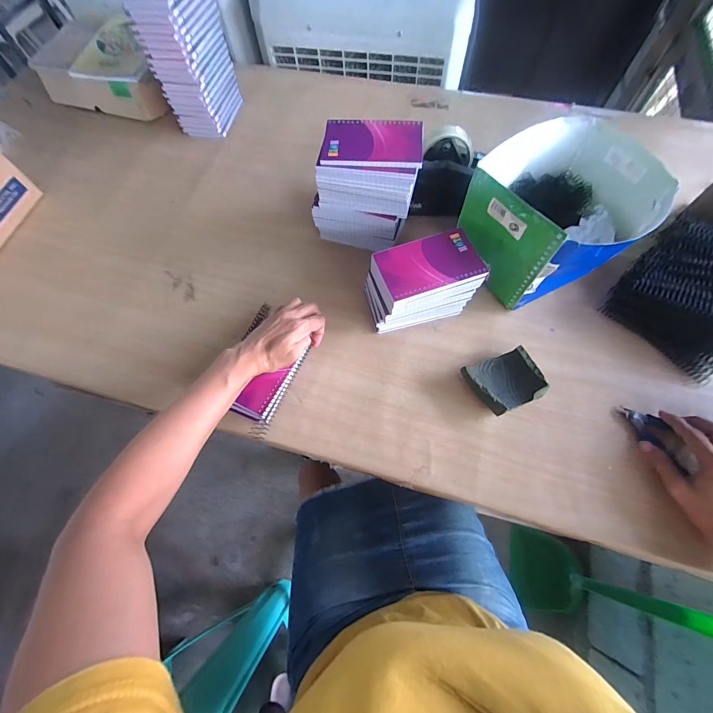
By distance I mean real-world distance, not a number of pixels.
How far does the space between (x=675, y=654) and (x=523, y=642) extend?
2.992ft

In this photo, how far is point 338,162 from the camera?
423 mm

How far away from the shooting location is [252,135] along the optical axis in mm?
715

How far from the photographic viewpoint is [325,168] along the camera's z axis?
1.404ft

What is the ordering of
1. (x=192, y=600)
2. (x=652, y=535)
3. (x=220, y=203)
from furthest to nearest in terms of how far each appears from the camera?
1. (x=192, y=600)
2. (x=220, y=203)
3. (x=652, y=535)

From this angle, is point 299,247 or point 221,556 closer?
point 299,247

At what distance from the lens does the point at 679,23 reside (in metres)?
1.343

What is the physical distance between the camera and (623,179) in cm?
48.8

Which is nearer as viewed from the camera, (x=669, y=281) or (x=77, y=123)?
(x=669, y=281)

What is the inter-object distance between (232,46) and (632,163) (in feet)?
3.144

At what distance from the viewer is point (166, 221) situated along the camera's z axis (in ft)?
2.027

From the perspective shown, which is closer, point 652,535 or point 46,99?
point 652,535

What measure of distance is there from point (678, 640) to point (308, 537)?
2.847ft

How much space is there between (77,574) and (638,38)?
9.518ft

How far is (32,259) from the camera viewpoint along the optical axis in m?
0.589

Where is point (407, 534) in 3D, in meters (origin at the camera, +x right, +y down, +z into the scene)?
(0.087, 0.304, 0.555)

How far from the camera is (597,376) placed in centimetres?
46.3

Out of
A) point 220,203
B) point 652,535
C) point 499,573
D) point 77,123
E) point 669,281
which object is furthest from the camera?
point 77,123

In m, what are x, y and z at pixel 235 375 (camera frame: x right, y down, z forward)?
(-0.144, 0.023, 0.390)

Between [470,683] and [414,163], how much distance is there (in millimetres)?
494

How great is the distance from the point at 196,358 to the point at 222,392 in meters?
0.155

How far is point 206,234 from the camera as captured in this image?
1.969 ft

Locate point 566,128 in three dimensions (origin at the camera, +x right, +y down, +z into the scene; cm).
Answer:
(31.8, -34.6, 49.3)
